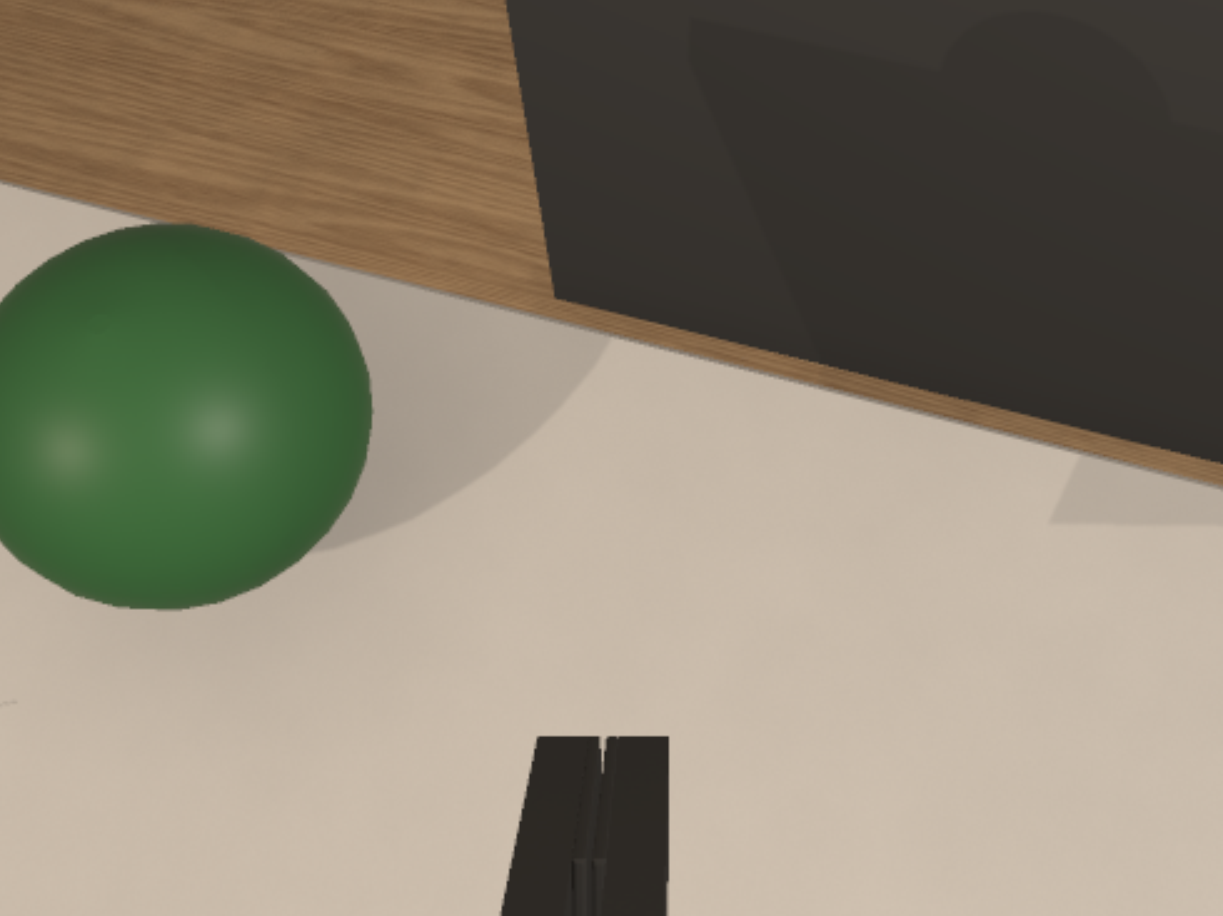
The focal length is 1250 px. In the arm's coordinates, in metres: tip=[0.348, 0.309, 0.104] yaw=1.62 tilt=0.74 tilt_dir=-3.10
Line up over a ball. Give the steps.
Ball: pixel (163, 418)
Spot straight below the gripper: (626, 869)
Gap right in the picture ≈ -0.076 m
Gap up in the picture ≈ 0.064 m
Picture right, in the arm's axes = (cos(yaw), sin(yaw)) = (cos(1.62), sin(1.62)) = (-0.049, 0.999)
Picture up, in the arm's axes = (-sin(yaw), cos(yaw)) = (-0.999, -0.049)
Move = gap right · picture right + gap up · picture up = -0.076 · (-0.049, 0.999) + 0.064 · (-0.999, -0.049) = (-0.060, -0.079) m
New position = tip + move = (0.348, 0.309) + (-0.060, -0.079) = (0.288, 0.230) m
Length of the move = √((-0.060)² + (-0.079)²) = 0.099 m
Lined up before the move (within 0.02 m)? 0.099 ≥ 0.02, so no
